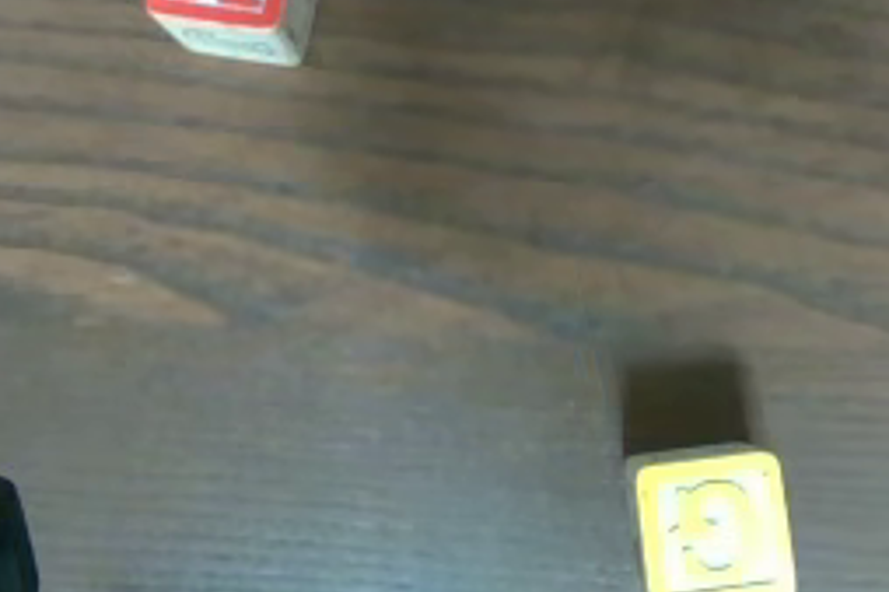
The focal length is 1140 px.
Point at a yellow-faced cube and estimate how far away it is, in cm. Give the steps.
Position in the image: (708, 492)
Endpoints: (642, 541), (784, 521)
Size in the image = sqrt((784 - 642)^2 + (541 - 521)^2) = 143 px
Actual size ≈ 2.9 cm
Distance = focal length * actual size / size in the image = 1140 * 2.9 / 143 = 23.1 cm
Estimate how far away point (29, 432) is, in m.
0.257
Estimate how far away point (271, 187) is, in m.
0.271
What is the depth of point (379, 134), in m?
0.275
